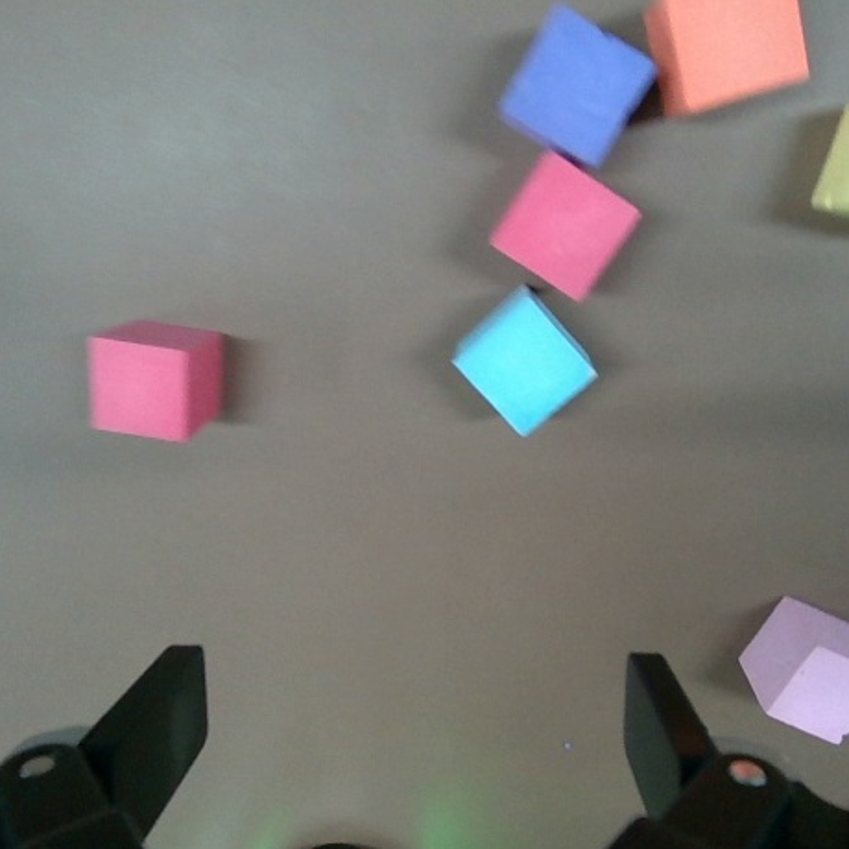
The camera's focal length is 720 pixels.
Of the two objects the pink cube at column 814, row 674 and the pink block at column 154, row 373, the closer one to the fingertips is the pink block.
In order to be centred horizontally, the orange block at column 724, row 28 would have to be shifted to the left.
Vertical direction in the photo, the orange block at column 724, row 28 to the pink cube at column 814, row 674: down.
